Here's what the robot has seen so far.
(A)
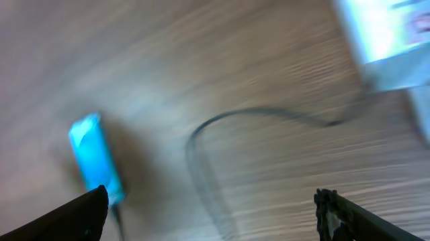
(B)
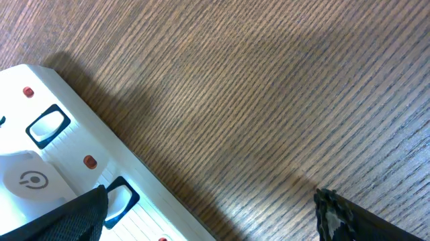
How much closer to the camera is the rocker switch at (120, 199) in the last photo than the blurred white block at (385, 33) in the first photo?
9.4cm
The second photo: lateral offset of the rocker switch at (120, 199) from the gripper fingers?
left 4.4cm
